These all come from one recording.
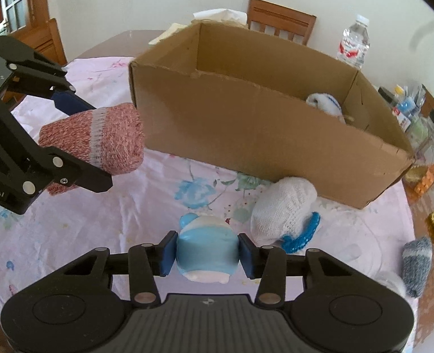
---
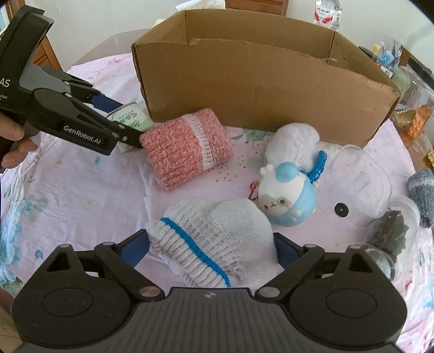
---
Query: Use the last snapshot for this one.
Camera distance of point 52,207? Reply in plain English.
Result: That's 0.176m.
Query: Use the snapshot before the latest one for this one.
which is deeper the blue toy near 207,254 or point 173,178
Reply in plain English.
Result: Farther: point 173,178
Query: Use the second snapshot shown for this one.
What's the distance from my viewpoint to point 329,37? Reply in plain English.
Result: 0.246m.
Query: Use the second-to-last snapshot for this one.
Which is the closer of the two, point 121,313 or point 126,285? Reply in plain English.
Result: Point 121,313 is closest.
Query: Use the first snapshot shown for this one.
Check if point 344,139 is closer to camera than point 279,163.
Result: yes
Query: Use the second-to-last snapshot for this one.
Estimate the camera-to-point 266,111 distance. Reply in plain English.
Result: The depth is 0.157m.
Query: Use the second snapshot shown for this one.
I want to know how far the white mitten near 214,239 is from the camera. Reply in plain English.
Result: It's 0.117m away.
